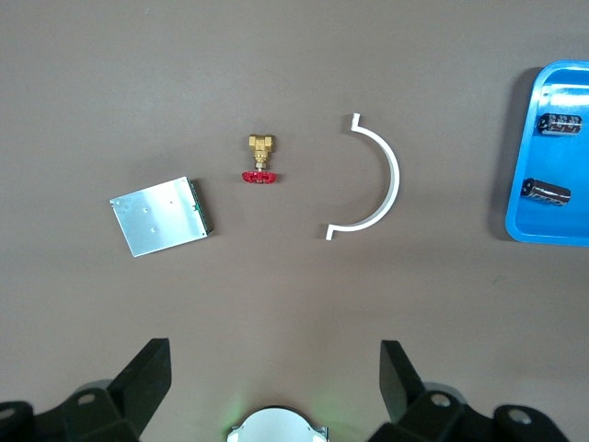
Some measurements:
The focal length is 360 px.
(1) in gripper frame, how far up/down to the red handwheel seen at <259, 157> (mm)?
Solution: 130 millimetres up
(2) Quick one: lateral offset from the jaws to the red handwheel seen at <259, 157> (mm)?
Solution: 47 millimetres left
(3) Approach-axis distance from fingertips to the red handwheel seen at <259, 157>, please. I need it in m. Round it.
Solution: roughly 0.39 metres
